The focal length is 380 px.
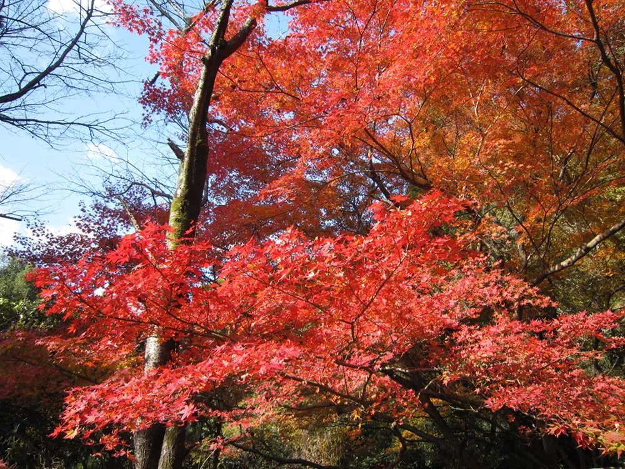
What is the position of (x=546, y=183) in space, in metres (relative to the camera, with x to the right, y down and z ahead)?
(4.44, -0.97, 7.12)

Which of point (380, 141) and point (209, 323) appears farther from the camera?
point (380, 141)

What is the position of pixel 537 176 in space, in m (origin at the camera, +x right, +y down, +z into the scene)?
(4.72, -1.22, 7.88)

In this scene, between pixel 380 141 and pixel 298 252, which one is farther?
pixel 380 141

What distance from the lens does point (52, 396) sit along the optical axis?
8.36 meters

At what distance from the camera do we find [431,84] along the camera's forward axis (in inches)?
262

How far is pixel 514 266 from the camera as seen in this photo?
8.08 m

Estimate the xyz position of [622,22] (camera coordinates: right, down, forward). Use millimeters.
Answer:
(5473, -3750, 6641)

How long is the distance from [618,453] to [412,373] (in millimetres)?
3270

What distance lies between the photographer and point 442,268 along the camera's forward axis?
3432 mm

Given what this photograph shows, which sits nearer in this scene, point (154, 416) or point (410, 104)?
point (154, 416)

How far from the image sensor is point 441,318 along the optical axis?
4.41 meters

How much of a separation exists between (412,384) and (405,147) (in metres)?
5.33

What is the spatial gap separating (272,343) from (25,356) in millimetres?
7298

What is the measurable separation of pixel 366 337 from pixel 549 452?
15.0 ft

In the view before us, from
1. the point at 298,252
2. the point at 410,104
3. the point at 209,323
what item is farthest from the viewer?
the point at 410,104

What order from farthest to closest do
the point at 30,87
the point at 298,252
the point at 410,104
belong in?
the point at 410,104, the point at 30,87, the point at 298,252

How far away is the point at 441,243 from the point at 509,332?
9.55 feet

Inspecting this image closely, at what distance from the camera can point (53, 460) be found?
8.31 m

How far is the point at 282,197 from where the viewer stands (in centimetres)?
826

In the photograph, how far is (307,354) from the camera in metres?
3.28

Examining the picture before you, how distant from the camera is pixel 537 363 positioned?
4.30 m

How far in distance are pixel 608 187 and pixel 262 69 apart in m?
7.19
